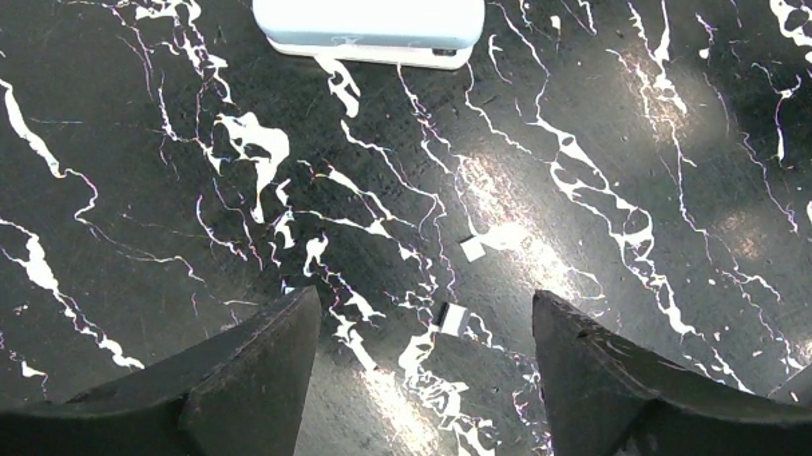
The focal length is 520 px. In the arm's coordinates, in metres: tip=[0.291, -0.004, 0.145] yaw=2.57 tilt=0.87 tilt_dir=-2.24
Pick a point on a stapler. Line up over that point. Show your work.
Stapler: pixel (391, 18)
Spot straight below the gripper: (397, 270)
Error right in the picture ≈ -0.007 m
Error up in the picture ≈ 0.114 m
Picture right, in the arm's axes = (cos(yaw), sin(yaw)) = (cos(2.57), sin(2.57)) = (-0.841, 0.541)
Picture up, in the arm's axes = (-sin(yaw), cos(yaw)) = (-0.541, -0.841)
Move = error right * picture right + error up * picture up = -0.007 * (-0.841, 0.541) + 0.114 * (-0.541, -0.841) = (-0.056, -0.100) m
Target = tip + move = (0.291, -0.004) + (-0.056, -0.100) = (0.235, -0.104) m
Distance to move = sqrt((-0.056)^2 + (-0.100)^2) = 0.115 m
Lined up before the move (within 0.02 m)? 0.115 >= 0.02, so no
